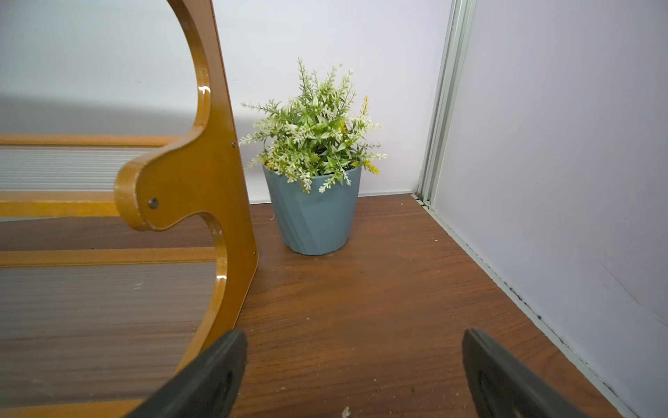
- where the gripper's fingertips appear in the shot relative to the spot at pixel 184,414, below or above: above
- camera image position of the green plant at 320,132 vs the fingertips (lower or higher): higher
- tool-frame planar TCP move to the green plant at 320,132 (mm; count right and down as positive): [-29, -43]
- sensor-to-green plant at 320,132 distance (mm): 267
